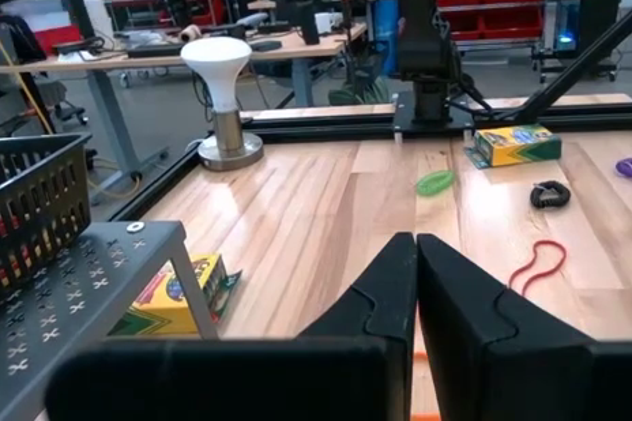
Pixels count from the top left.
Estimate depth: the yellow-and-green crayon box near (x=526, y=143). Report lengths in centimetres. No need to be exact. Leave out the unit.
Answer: 58
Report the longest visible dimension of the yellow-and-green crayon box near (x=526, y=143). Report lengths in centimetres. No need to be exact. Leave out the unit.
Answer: 11
